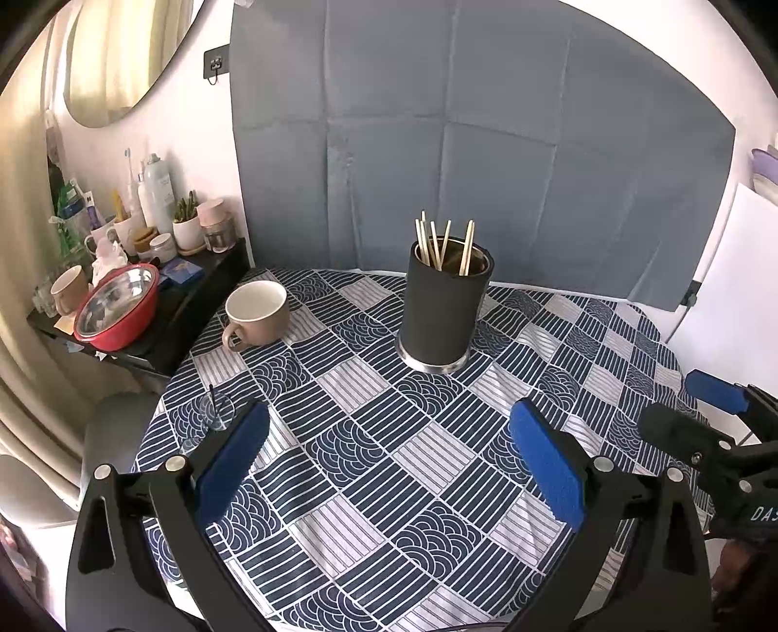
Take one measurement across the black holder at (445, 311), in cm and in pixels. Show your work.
Actual size ≈ 19.4 cm
Edge pixels: (433, 373), (455, 238)
Size in the image = √((455 - 433)² + (373 - 238)²) = 137 px
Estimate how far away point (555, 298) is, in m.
0.589
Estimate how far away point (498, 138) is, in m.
0.413
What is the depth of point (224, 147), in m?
0.447
